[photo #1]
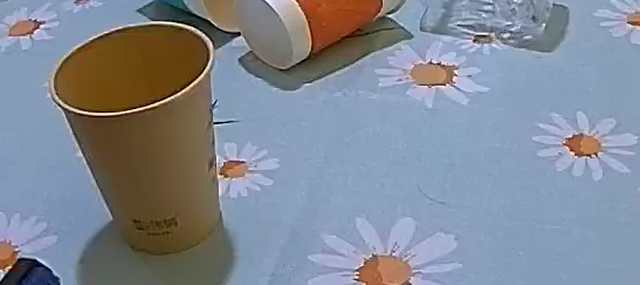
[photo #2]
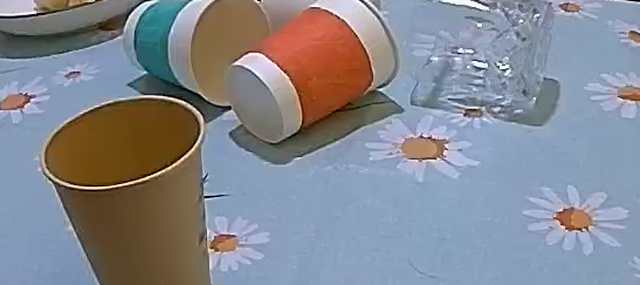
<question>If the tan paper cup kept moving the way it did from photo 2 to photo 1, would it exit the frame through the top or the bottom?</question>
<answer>The top.</answer>
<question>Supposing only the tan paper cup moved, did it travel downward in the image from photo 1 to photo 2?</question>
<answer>Yes.</answer>
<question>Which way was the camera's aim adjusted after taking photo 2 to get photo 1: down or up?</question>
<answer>Down.</answer>
